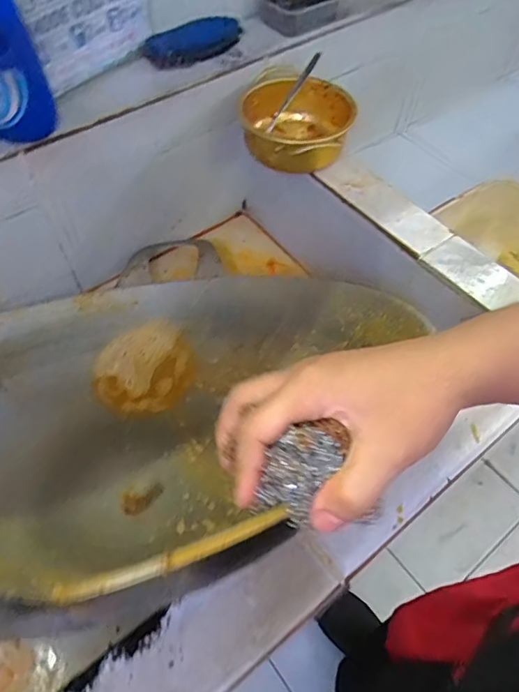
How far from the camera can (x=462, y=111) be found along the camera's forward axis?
113.3cm

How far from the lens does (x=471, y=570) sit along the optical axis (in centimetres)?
123.5

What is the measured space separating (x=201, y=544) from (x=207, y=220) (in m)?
0.818

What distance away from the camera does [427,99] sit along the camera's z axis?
107.7 centimetres

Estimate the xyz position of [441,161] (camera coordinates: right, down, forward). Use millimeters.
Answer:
(434, -441, 1174)

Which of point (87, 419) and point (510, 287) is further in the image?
point (87, 419)

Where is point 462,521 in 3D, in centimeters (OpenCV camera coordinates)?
(53.0, 45.9, 128.5)

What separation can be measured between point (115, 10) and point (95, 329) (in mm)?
444

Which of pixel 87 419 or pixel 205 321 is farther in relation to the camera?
pixel 205 321

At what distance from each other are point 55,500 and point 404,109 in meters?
1.027

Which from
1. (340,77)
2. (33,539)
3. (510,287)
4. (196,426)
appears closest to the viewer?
(33,539)

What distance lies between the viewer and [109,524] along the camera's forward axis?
0.570 m

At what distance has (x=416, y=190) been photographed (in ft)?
4.068

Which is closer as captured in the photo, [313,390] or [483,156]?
[313,390]

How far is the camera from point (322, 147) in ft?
2.190

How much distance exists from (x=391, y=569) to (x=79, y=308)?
3.272ft

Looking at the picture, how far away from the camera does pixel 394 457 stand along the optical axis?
0.232 m

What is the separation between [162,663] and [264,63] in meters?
0.759

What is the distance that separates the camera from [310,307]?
2.449 feet

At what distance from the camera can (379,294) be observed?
61.4cm

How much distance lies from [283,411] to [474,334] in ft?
0.365

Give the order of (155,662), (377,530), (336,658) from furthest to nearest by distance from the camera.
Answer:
(336,658) → (377,530) → (155,662)

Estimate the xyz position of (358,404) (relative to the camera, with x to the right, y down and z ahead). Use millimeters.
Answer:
(50, 29, 245)
